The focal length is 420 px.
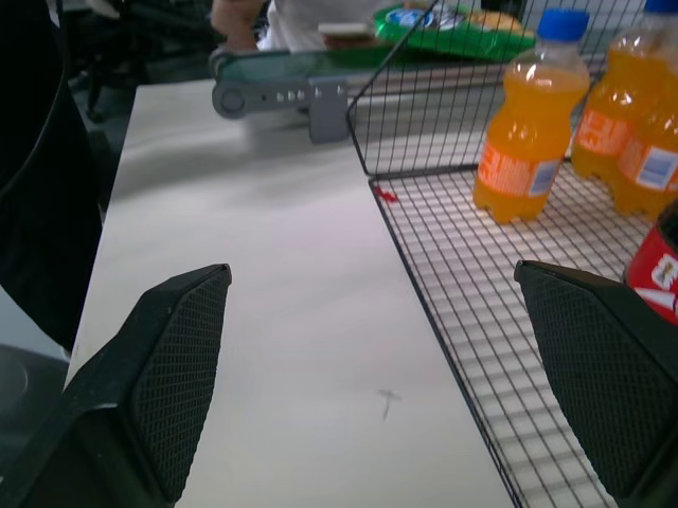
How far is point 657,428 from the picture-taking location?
0.06m

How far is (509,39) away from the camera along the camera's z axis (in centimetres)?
46.7

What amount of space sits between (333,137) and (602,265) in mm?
291

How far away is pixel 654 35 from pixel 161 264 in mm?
425

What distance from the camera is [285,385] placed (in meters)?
0.25

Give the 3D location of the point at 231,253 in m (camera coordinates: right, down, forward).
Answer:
(-0.081, 0.000, 0.334)

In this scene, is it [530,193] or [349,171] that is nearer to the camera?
[530,193]

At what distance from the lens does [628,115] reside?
0.35m

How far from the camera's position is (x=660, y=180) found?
13.53 inches

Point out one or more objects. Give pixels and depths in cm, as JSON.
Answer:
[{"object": "bag", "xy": [451, 28], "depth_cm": 46.1}]

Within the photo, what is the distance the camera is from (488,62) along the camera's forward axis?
479mm

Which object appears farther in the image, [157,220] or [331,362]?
[157,220]

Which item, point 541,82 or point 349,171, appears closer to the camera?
point 541,82

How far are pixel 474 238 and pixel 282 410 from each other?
21.5 centimetres

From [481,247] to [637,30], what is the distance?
0.705ft

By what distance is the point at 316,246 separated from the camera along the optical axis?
1.123 feet

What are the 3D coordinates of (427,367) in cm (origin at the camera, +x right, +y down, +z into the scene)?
(5.8, 7.1, 26.0)

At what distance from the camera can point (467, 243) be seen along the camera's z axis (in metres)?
0.35
